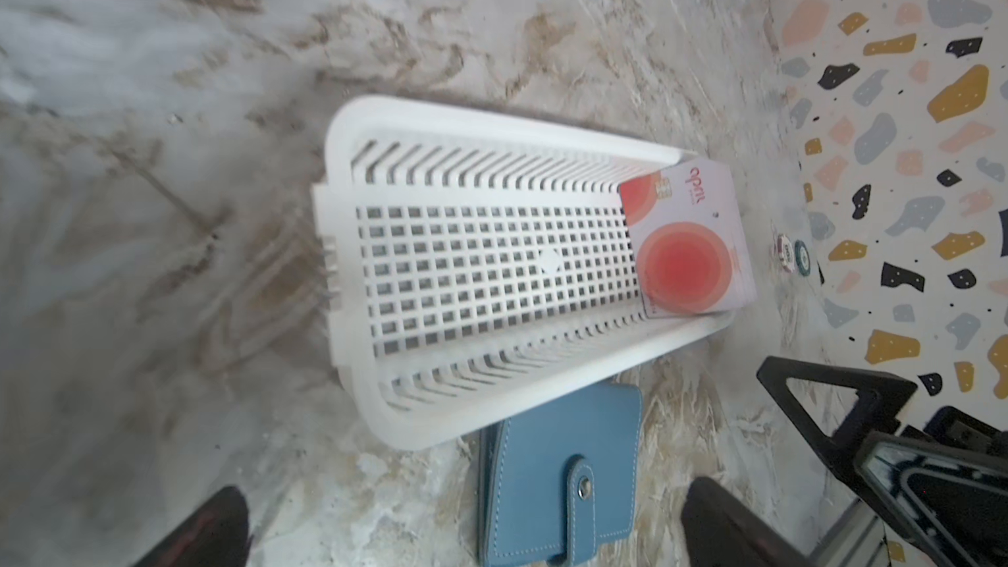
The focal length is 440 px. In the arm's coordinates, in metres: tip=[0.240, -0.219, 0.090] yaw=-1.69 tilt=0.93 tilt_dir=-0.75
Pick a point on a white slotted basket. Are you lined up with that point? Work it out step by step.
White slotted basket: at (487, 311)
Going straight down, the gripper lands at: (316, 460)
Offset right in the picture ≈ 0.078 m
Offset up in the picture ≈ 0.055 m
Picture right, in the arm's axes = (cos(yaw), sin(yaw)) = (cos(-1.69), sin(-1.69)) = (-0.119, -0.993)
Picture up, in the arm's axes = (-sin(yaw), cos(yaw)) = (0.993, -0.119)
Move = offset right × picture right + offset up × picture up = 0.078 × (-0.119, -0.993) + 0.055 × (0.993, -0.119) = (0.045, -0.084) m
Goal = tip + move = (0.240, -0.219) + (0.045, -0.084) = (0.285, -0.303) m
Distance to move = √(0.045² + (-0.084)²) = 0.095 m
Lined up (within 0.02 m)? 0.095 ≥ 0.02, so no
